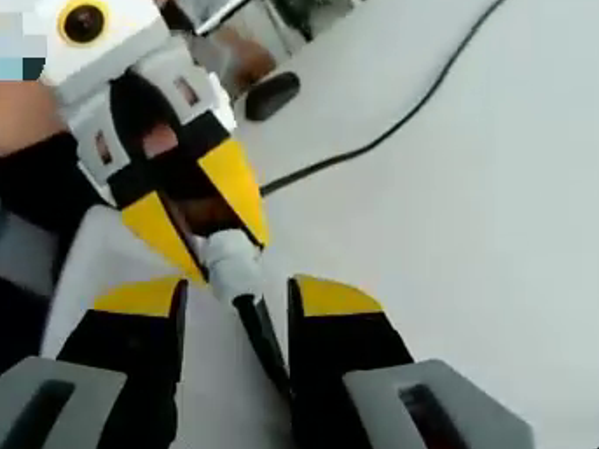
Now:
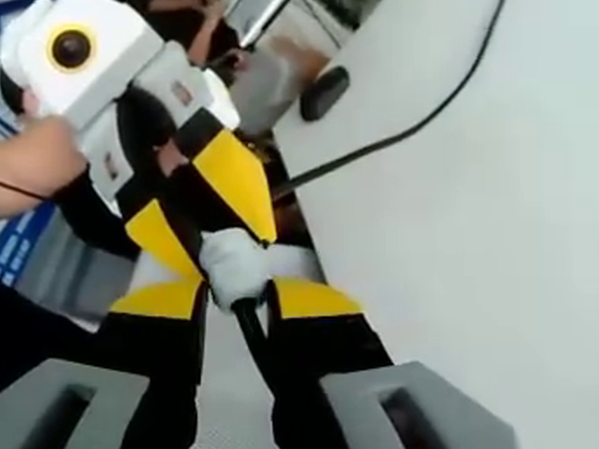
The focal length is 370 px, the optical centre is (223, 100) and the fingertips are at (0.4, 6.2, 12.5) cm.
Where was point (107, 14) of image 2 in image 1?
out of view
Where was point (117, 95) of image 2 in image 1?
[114, 77]
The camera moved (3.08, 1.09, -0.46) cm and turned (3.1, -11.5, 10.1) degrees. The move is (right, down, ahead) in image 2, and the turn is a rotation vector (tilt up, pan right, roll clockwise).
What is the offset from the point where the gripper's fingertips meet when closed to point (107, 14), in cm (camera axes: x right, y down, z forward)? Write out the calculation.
Match in image 1: out of view, so can't triangulate
Depth by eye ≈ 18.6 cm
Right of the camera ≈ -6.2 cm
Down from the camera ≈ -4.6 cm
Offset = (right, down, depth) - fingertips = (-6.2, -4.6, 18.6) - (0.4, 6.2, 12.5) = (-6.6, -10.8, 6.1) cm
Would closing now pinch that exact spot? no
